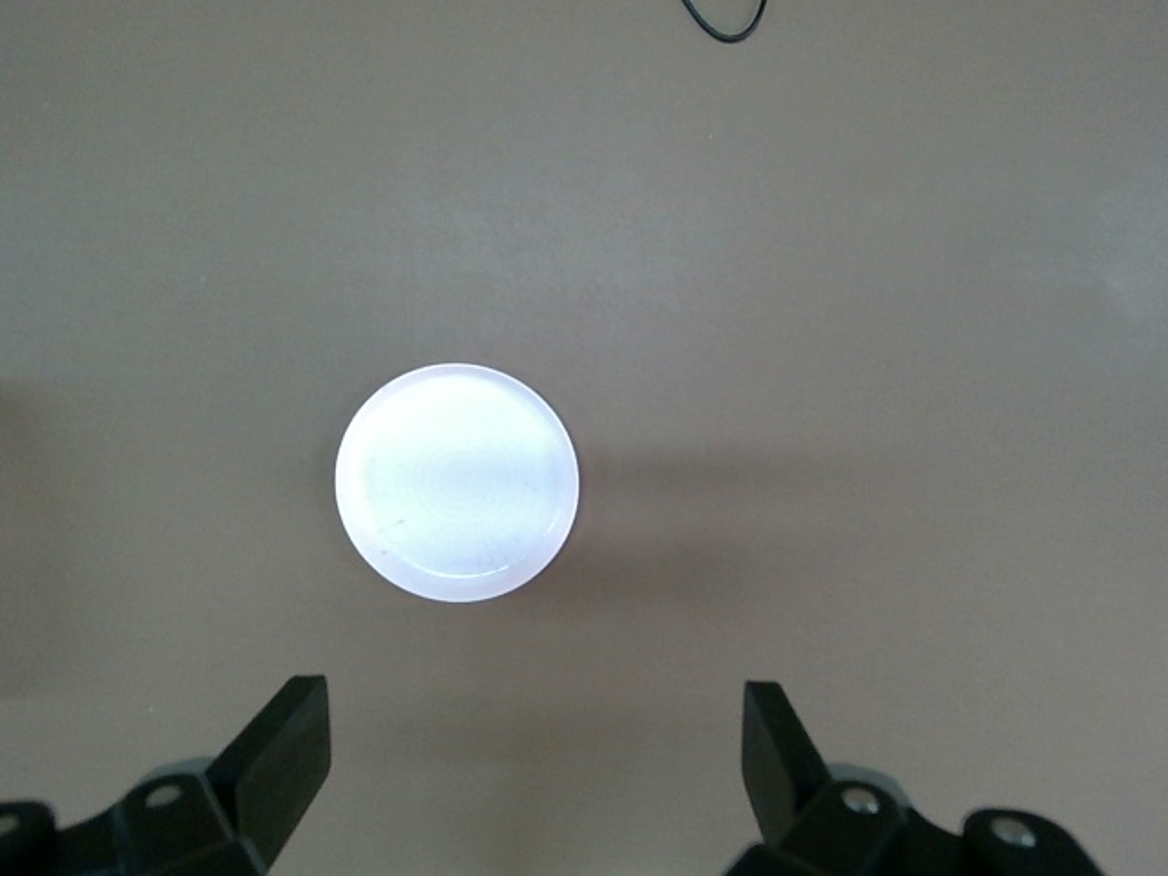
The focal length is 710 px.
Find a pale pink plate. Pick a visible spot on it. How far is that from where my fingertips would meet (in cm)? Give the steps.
Where the fingertips would meet: pixel (542, 698), depth ≈ 16.4 cm
Pale pink plate: pixel (457, 480), depth ≈ 55.1 cm
Ahead = object depth - fingertip depth = 55.1 - 16.4 = 38.7 cm
Right of the fingertips ≈ -9.1 cm
Down from the fingertips ≈ -2.9 cm
Distance = √(ahead² + right² + down²) = √(38.7² + (-9.1)² + (-2.9)²) = 39.9 cm
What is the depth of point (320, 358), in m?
0.542
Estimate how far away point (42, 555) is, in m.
0.553
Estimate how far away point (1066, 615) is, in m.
0.586
